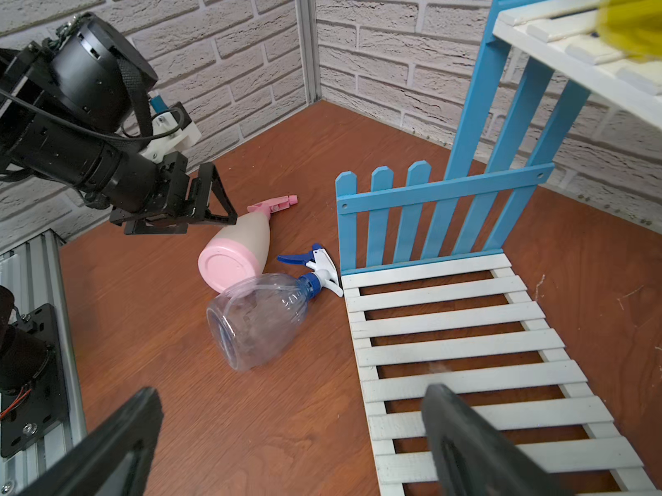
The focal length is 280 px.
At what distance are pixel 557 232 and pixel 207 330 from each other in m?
0.516

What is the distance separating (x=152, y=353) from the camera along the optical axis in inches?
14.04

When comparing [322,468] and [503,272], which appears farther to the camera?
[503,272]

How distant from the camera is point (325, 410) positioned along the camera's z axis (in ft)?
1.021

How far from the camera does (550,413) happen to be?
0.299 metres

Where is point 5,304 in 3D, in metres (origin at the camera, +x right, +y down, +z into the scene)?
(-0.388, 0.063, 0.283)

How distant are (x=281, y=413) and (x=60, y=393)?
283 millimetres

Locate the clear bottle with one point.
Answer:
(259,317)

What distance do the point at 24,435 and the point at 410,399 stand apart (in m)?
0.443

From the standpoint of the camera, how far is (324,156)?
61.3 centimetres

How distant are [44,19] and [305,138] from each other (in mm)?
494

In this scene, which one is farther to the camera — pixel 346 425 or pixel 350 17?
pixel 350 17

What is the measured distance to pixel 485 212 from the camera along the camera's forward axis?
34.9cm

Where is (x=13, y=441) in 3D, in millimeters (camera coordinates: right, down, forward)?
(-366, 209, 277)

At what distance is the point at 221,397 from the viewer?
12.63 inches

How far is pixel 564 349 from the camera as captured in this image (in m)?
0.344

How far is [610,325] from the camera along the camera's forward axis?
36.0 centimetres

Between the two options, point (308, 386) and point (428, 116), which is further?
point (428, 116)
